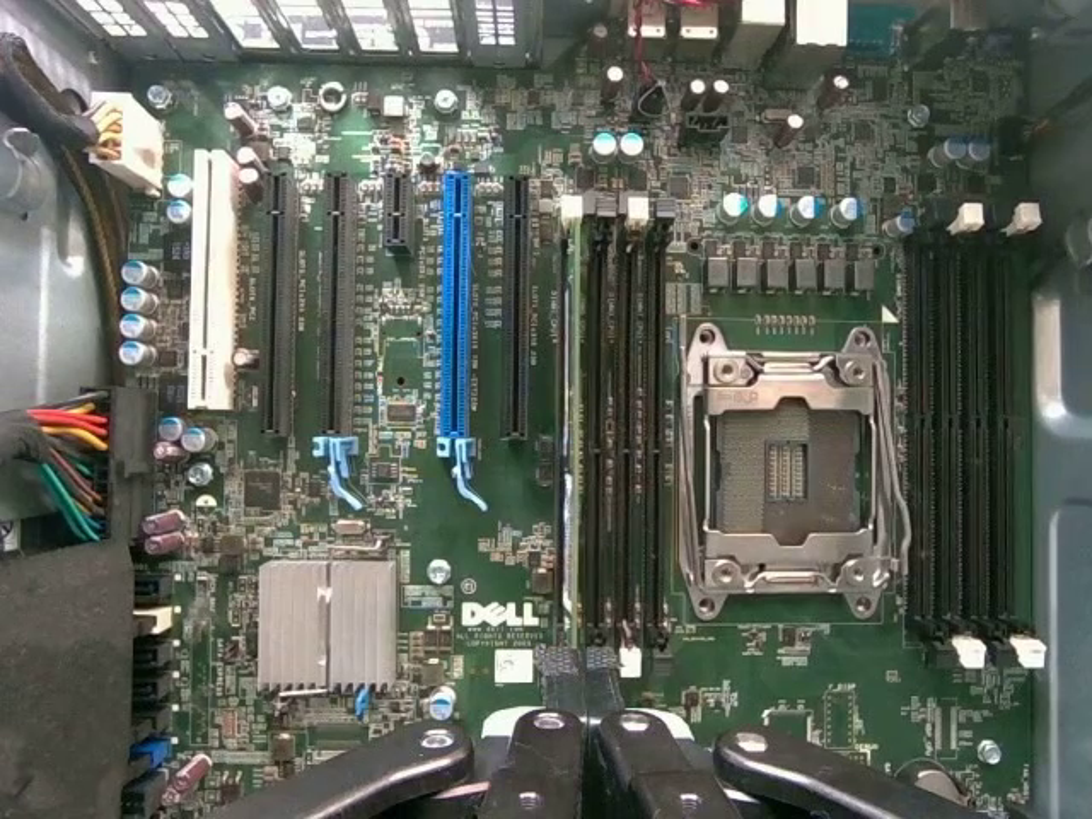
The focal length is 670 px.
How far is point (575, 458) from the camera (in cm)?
21.4
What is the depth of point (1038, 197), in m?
0.240
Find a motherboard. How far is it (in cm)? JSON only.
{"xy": [570, 354], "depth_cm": 21.2}
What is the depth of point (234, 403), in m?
0.231
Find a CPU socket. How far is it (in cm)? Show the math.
Position in the image: (787, 442)
Edges: (789, 354), (789, 592)
Apparent size = 592 - 354 = 238 px
Real size ≈ 8.3 cm
Distance from the camera = focal length · real size / apparent size = 670 · 8.3 / 238 = 23.4 cm
